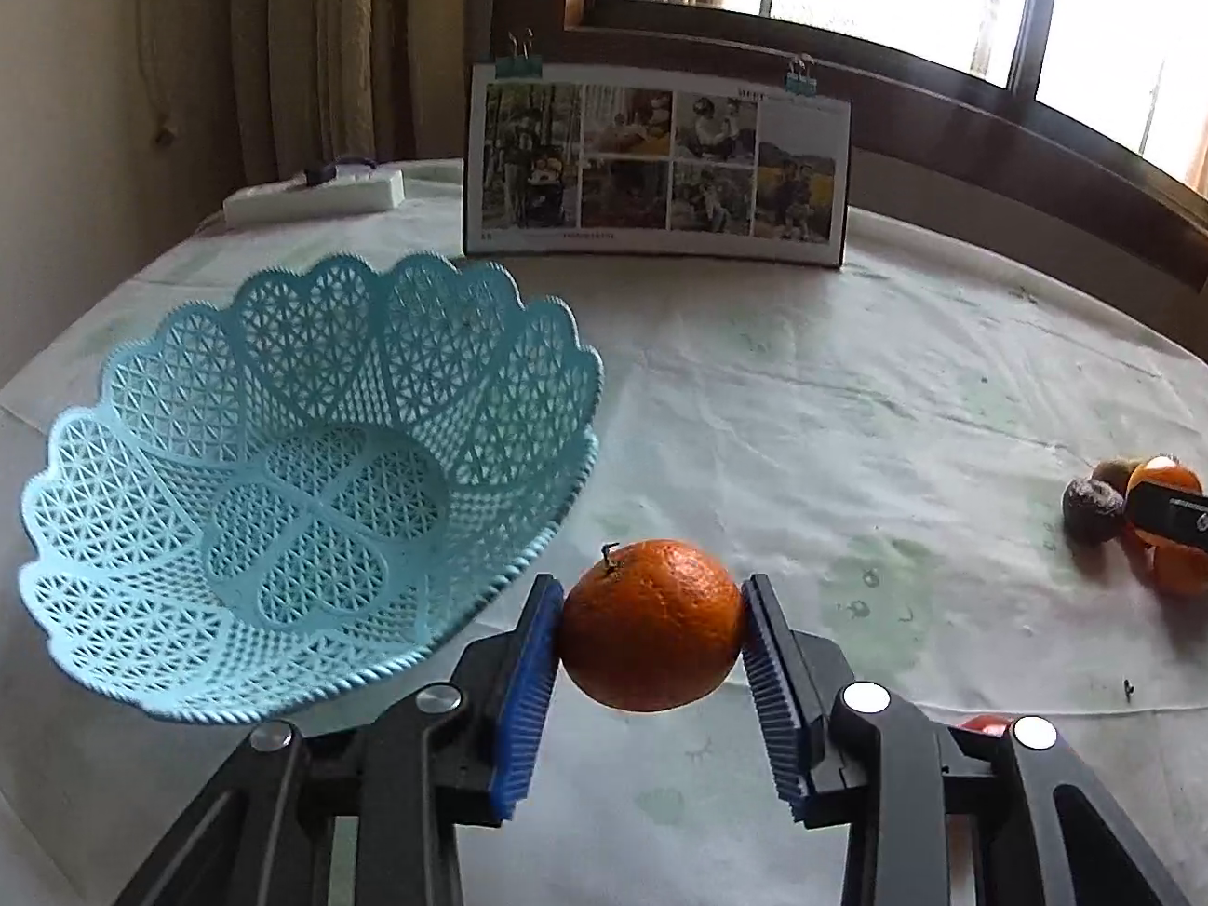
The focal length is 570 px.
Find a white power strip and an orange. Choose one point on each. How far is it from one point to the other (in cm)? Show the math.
White power strip: at (361, 188), depth ≈ 43.2 cm
Orange: at (650, 626), depth ≈ 9.9 cm
Difference across the image ≈ 37.2 cm
Depth difference = 43.2 − 9.9 = 33.3 cm
Straight-line distance = √(difference across the image² + depth difference²) = √(37.2² + 33.3²) = 49.9 cm
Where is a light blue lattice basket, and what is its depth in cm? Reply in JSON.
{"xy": [293, 491], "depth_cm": 19.4}
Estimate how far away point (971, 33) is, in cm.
67.0
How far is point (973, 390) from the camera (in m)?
0.316
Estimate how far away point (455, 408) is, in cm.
22.5
